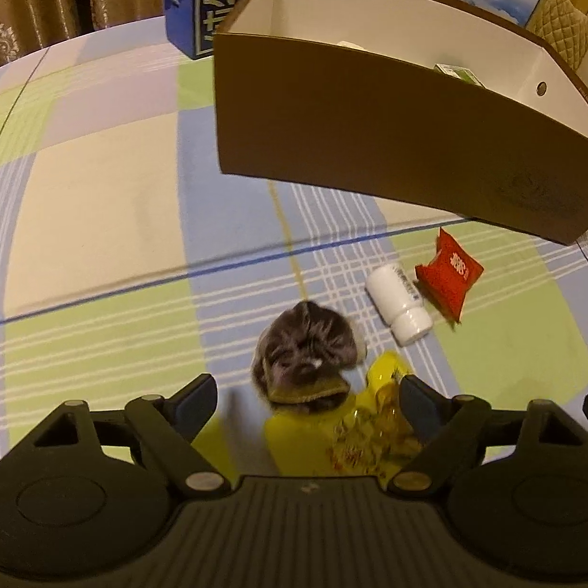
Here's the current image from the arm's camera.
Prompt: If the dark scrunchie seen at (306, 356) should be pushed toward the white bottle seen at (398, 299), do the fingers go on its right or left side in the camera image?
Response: left

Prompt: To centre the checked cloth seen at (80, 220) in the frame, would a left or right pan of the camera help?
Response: left

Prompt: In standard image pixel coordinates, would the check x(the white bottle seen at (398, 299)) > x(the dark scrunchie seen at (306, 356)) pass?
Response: yes

